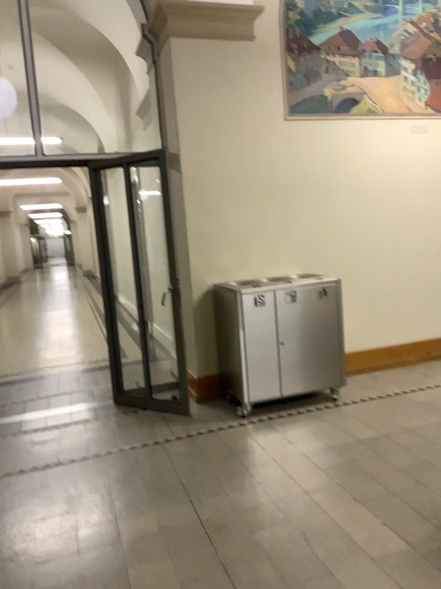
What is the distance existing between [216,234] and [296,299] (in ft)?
3.00

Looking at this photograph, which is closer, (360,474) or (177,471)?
(360,474)

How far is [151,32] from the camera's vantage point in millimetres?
4293

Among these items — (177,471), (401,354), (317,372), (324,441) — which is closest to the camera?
(177,471)

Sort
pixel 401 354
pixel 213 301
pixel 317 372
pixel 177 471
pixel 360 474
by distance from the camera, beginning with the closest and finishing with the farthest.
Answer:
1. pixel 360 474
2. pixel 177 471
3. pixel 317 372
4. pixel 213 301
5. pixel 401 354

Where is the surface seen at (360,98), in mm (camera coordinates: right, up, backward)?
(1296, 1734, -4500)

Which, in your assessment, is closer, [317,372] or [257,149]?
[317,372]

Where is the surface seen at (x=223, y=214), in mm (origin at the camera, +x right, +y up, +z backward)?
(28, 632, -4191)

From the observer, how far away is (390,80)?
4.55m

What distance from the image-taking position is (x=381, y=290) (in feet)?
15.6

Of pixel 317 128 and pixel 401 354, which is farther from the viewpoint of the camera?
pixel 401 354

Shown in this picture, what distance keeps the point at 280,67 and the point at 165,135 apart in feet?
3.79

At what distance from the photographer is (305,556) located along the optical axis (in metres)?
2.14

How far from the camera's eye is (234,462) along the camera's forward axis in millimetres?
3092

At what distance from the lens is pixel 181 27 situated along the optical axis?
396cm

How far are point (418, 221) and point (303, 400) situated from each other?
2176mm

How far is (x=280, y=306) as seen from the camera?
3762 millimetres

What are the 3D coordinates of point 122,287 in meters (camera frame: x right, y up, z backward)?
(-0.86, 0.00, -4.31)

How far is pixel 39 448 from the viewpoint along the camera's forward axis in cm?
352

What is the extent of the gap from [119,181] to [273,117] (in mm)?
1472

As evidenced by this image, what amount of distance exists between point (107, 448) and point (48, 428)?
744mm

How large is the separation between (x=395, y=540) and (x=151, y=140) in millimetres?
3992

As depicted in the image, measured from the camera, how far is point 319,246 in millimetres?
4504
